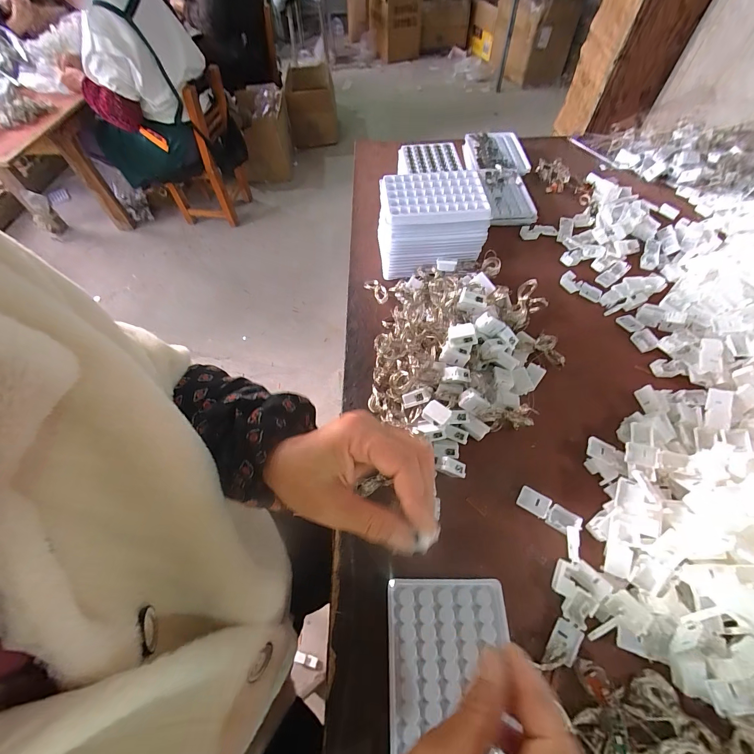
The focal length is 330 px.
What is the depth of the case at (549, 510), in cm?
31.4
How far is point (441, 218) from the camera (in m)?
0.408
